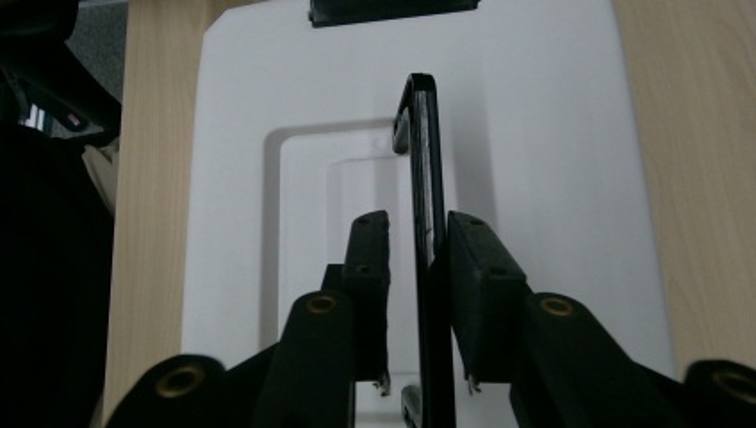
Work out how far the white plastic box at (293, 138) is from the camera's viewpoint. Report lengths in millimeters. 164
